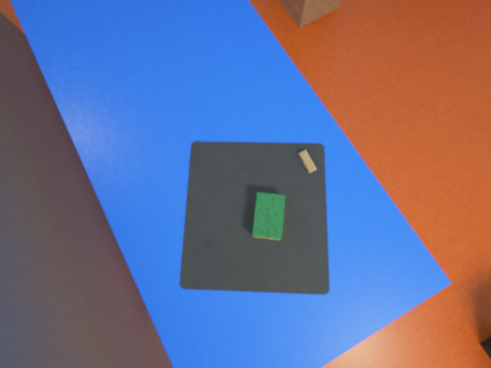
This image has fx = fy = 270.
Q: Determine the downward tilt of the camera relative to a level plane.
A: 77°
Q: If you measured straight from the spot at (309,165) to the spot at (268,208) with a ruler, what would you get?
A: 0.154 meters
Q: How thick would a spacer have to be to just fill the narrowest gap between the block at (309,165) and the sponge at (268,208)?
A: 0.090 meters
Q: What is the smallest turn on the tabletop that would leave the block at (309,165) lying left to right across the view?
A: 65°
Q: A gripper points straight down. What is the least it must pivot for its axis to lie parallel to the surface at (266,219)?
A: 90°
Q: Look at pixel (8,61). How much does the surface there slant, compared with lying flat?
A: 90°
